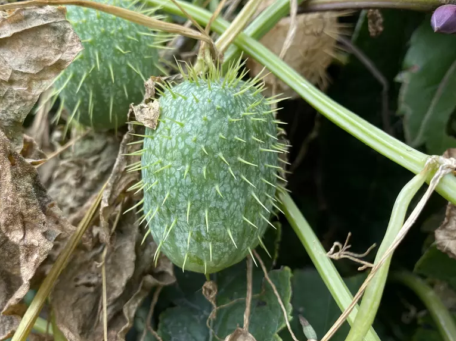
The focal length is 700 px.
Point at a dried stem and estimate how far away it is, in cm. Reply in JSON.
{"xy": [61, 3], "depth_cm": 15.8}
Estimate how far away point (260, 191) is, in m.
0.156
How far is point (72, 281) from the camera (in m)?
0.176
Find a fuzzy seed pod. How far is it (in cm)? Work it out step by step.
Location: (211, 172)
Edge pixels: (200, 272), (222, 77)
Span in pixels = √((222 - 200)² + (272 - 77)²) = 196 px
True span ≈ 4.3 cm
Depth = focal length × true span / span in pixels = 700 × 4.3 / 196 = 15.4 cm
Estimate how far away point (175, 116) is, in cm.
15.5
